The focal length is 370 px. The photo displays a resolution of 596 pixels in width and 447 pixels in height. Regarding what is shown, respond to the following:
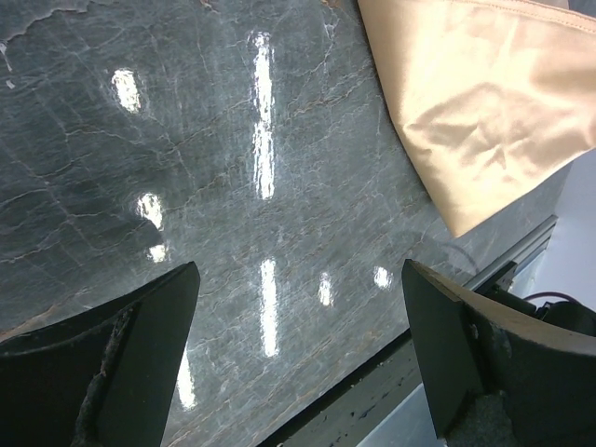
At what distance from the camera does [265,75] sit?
0.160 metres

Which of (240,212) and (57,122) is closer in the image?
(57,122)

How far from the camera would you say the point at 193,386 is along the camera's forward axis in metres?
0.205

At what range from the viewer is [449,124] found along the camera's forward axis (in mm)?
242

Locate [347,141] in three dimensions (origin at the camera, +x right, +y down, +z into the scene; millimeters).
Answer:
(26, -49, 213)

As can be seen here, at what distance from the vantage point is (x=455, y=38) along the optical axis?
205mm

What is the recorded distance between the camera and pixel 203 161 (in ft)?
0.513

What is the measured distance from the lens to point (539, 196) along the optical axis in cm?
55.5

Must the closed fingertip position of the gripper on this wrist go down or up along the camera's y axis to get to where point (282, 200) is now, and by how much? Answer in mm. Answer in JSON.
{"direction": "up", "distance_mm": 32}

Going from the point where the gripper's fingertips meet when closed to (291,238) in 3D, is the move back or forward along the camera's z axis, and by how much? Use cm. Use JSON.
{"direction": "forward", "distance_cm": 6.4}

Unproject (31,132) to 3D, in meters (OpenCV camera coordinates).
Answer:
(-0.085, -0.029, 0.113)

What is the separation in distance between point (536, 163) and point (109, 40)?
299 millimetres

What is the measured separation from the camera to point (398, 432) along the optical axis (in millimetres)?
514

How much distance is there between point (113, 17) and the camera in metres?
0.115

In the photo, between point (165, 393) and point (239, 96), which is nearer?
point (165, 393)

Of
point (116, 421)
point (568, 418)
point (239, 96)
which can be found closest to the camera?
point (568, 418)

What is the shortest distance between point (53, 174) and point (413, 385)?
1.540 feet

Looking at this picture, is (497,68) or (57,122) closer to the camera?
(57,122)

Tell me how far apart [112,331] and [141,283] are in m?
0.081

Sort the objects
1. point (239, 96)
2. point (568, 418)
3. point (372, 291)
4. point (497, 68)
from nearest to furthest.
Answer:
point (568, 418) < point (239, 96) < point (497, 68) < point (372, 291)

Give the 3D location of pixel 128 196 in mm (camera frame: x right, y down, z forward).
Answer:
(-68, -11, 141)

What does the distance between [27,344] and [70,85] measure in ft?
0.276

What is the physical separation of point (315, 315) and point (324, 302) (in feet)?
0.037

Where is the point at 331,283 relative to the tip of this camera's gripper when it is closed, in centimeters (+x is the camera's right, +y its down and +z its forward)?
(2.2, 2.3, 11.0)

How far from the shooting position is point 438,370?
0.364 ft

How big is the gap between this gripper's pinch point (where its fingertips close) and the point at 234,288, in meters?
0.062

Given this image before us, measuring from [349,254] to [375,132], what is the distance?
8.6cm
